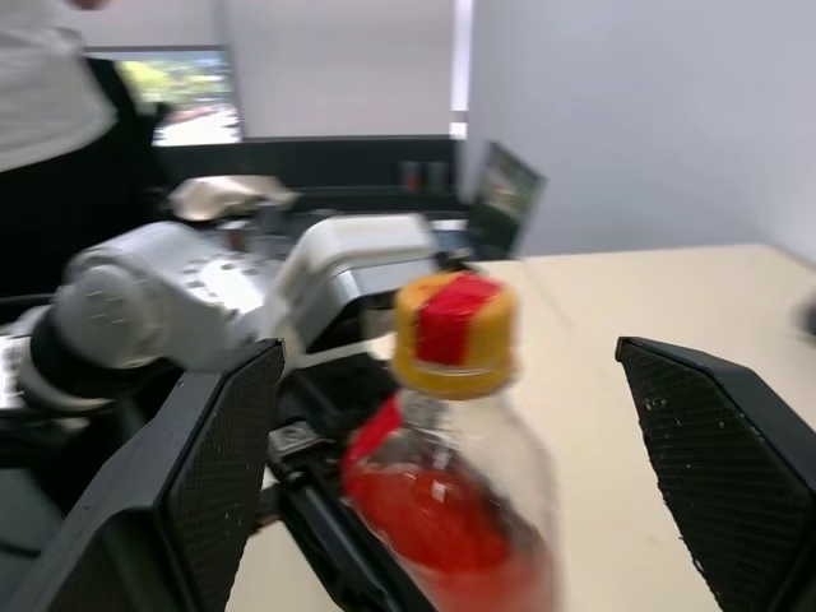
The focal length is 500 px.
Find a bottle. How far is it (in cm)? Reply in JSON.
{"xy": [446, 471], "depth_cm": 12.3}
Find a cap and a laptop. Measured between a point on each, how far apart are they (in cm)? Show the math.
Cap: at (454, 315), depth ~ 10.2 cm
Laptop: at (511, 185), depth ~ 93.2 cm
Difference in the image plane ~ 29.9 cm
Depth difference = 93.2 - 10.2 = 83.0 cm
Straight-line distance = sqrt(difference in the image plane**2 + depth difference**2) = sqrt(29.9**2 + 83.0**2) = 88.2 cm
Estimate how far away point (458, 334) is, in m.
0.102
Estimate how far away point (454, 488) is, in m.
0.123
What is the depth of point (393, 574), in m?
0.130
